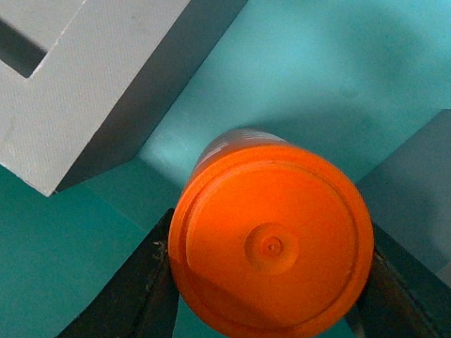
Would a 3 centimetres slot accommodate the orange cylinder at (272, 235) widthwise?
no

